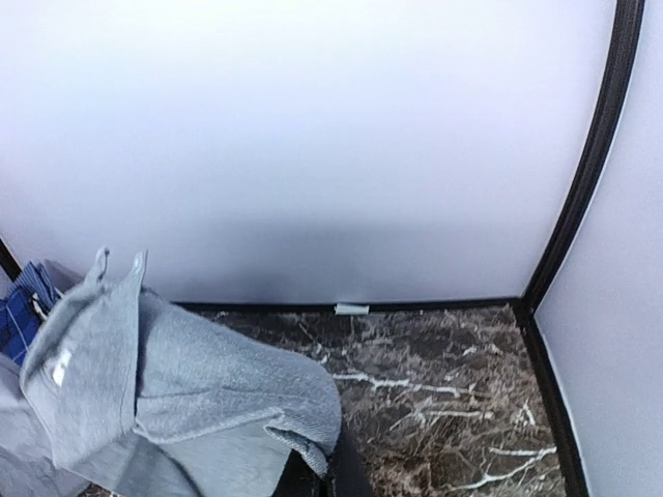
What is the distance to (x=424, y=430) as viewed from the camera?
464 millimetres

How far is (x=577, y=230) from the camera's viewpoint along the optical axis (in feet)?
1.651

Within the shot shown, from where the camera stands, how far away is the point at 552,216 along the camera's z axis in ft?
1.725

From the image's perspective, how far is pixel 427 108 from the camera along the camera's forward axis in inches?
16.72

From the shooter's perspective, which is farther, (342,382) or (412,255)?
(412,255)

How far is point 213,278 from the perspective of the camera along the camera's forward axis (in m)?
0.647

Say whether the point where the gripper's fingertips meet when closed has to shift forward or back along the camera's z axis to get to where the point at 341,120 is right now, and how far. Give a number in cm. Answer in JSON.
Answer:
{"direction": "forward", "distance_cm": 34.8}

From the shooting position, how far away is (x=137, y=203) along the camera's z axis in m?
0.535

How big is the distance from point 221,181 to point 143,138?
5.39 inches

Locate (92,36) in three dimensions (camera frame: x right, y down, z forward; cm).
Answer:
(-30.9, -28.6, 34.9)

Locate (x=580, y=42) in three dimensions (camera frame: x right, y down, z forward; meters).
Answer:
(0.348, -0.277, 0.332)

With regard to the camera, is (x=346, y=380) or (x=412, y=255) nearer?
(x=346, y=380)

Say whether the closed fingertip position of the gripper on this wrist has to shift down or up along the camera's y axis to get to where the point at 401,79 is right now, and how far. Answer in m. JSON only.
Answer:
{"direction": "up", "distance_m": 0.264}

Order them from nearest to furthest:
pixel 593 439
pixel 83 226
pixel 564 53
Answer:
pixel 564 53, pixel 593 439, pixel 83 226

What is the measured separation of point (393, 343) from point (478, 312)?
0.181 m

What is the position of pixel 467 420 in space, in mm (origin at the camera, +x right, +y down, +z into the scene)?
(222, 261, 466)

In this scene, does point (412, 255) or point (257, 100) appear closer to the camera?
point (257, 100)

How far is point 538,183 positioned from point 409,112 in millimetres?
248

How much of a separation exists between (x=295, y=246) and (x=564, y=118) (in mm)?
473

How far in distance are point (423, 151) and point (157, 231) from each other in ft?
1.485

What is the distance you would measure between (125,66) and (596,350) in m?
0.813

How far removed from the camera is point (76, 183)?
0.507 m

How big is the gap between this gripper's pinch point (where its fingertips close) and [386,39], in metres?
0.414

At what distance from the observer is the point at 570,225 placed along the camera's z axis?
0.502 meters

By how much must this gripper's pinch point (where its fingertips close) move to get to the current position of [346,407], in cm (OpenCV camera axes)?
(3.7, 18.9, 41.1)

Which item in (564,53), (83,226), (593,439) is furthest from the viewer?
(83,226)

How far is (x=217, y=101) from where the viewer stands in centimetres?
42.6
